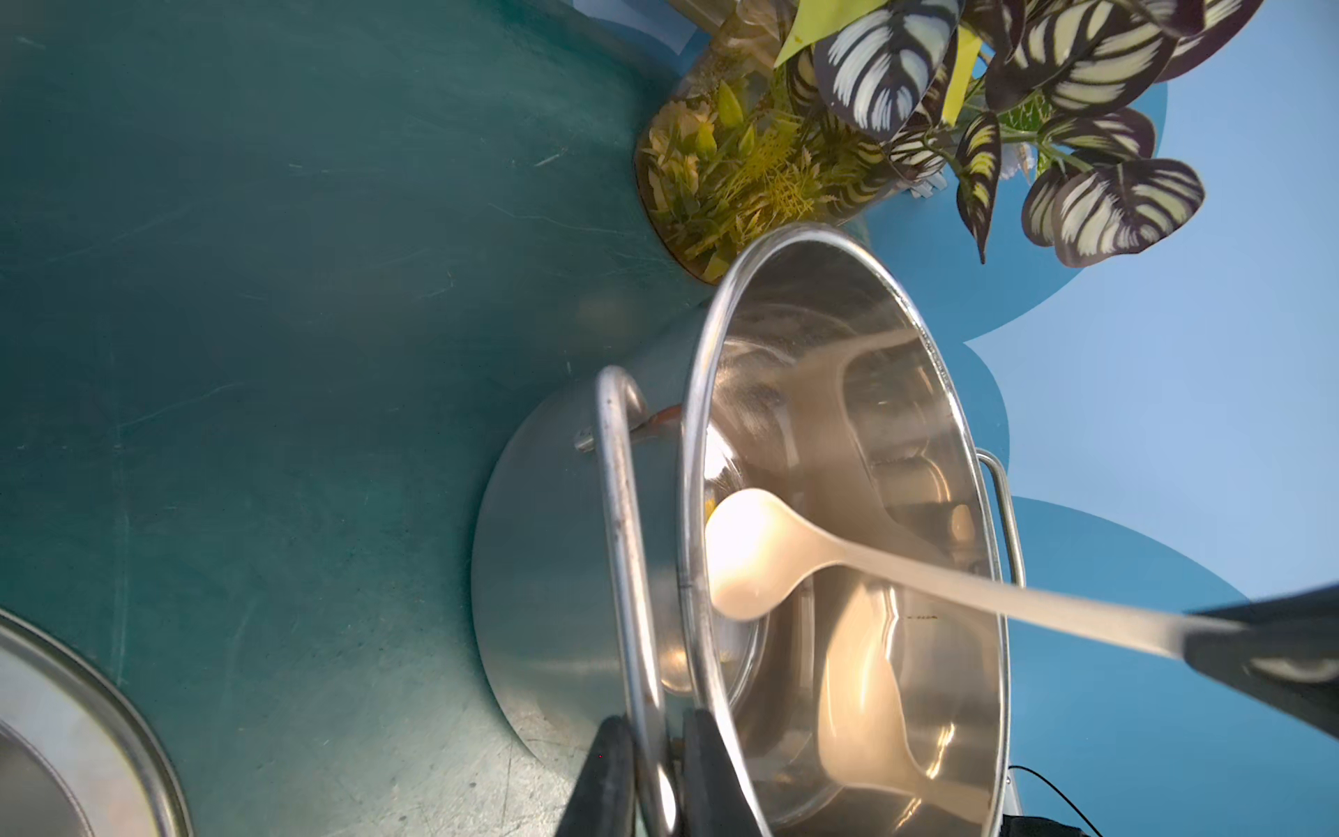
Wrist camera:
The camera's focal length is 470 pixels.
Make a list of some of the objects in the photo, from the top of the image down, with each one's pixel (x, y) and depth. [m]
artificial plant: [936, 84]; 0.198 m
glass vase: [744, 148]; 0.314 m

